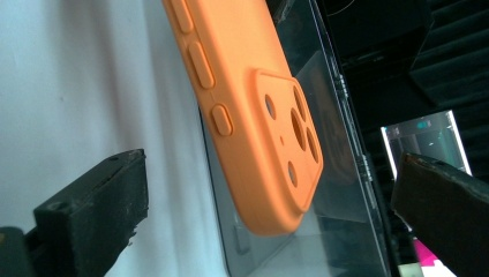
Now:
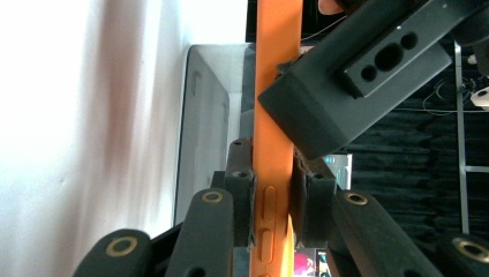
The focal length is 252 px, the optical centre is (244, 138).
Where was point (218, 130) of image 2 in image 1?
hidden
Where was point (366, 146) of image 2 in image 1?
[468, 96]
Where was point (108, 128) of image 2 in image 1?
[104, 66]
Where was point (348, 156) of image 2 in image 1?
[448, 113]
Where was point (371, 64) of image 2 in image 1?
moved
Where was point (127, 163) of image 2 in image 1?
[133, 99]
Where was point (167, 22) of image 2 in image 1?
out of view
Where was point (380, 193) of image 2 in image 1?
out of view
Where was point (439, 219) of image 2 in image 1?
out of view
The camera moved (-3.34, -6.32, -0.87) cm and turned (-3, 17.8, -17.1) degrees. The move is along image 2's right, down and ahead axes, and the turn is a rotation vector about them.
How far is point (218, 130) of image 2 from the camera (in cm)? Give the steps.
Same point in image 1: hidden, so can't triangulate
Depth ~ 29.8 cm
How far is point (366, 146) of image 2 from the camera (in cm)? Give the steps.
Same point in image 1: (468, 96)
Lens distortion: small
Corrected for the turn = (468, 96) rotated by (3, -17.8, 17.1) degrees = (360, 137)
Parallax in y = 137 - 146 = -9 px, too small to triangulate
Depth ~ 201.4 cm
